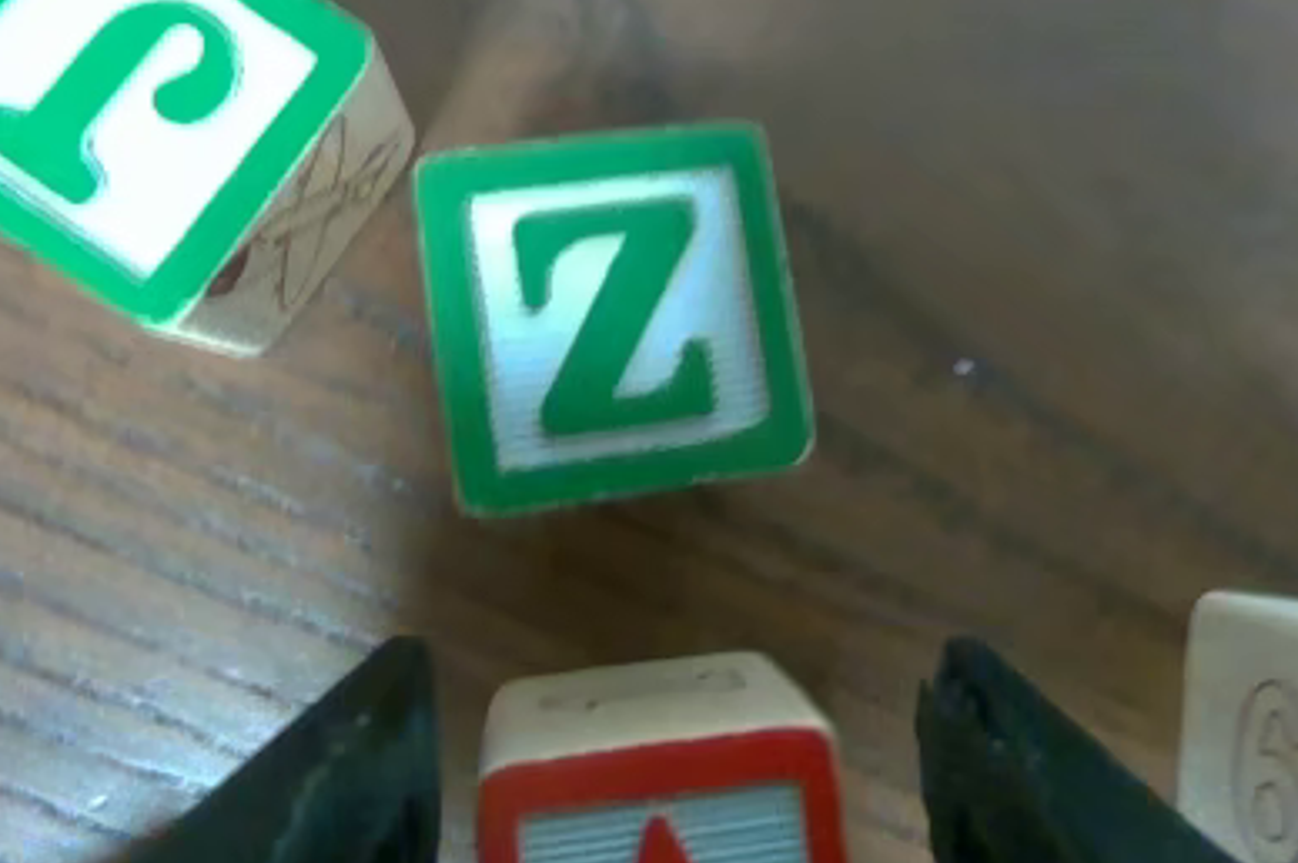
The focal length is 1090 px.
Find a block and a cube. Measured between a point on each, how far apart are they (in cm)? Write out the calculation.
Block: at (142, 105), depth ≈ 8.6 cm
Cube: at (603, 239), depth ≈ 9.0 cm
Difference across the image ≈ 3.8 cm
Depth difference = 9.0 - 8.6 = 0.4 cm
Total distance = sqrt(difference across the image^2 + depth difference^2) = sqrt(3.8^2 + 0.4^2) = 3.8 cm
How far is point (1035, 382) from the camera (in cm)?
12.5
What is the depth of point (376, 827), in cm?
8.3
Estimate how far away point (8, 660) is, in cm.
10.9
